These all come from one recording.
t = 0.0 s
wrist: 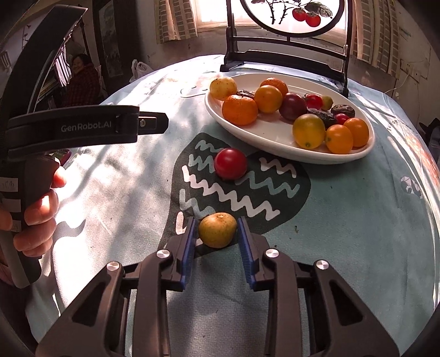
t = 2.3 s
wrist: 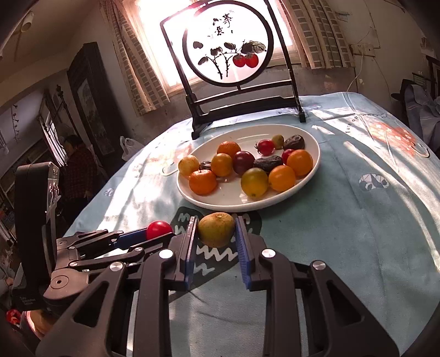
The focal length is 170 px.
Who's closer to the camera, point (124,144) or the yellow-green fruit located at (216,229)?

The yellow-green fruit located at (216,229)

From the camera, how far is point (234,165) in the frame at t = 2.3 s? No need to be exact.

Around 276 mm

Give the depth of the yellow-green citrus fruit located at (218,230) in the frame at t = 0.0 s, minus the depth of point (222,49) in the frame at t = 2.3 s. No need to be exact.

-295 mm

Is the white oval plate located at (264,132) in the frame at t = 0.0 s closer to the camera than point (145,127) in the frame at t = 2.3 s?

Yes

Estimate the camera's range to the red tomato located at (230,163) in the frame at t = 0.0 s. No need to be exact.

Around 151 mm

